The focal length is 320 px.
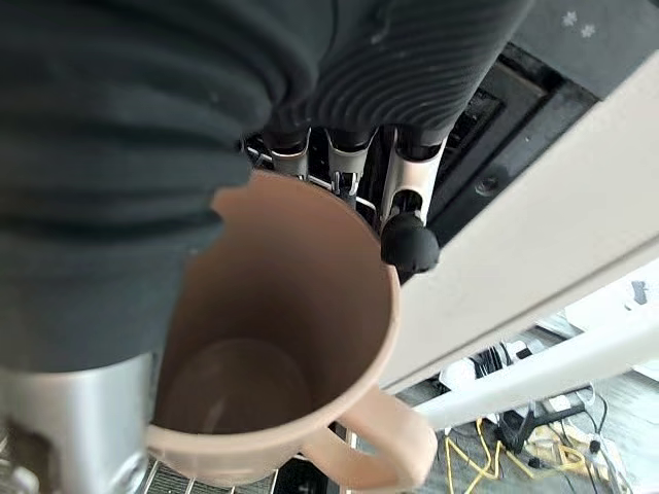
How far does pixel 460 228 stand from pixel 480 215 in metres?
0.015

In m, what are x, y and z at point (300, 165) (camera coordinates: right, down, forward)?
(-0.005, -0.042, 0.137)

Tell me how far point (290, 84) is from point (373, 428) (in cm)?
9.2

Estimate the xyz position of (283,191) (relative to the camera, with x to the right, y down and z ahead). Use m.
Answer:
(-0.010, -0.026, 0.115)

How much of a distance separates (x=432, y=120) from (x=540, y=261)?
19.1 centimetres

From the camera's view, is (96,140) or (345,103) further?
(345,103)

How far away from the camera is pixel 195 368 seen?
0.516 feet

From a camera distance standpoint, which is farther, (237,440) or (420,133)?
(420,133)

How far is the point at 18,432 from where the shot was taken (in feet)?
0.173

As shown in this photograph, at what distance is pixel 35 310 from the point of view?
0.046 metres

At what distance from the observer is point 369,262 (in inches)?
4.33

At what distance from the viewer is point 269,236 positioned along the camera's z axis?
0.424 feet

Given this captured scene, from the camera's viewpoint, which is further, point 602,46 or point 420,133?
point 602,46

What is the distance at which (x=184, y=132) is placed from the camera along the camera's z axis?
49mm

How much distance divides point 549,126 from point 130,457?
19.7 cm

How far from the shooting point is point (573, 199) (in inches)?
7.12

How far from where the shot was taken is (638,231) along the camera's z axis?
190 mm

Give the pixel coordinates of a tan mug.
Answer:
[278,350]
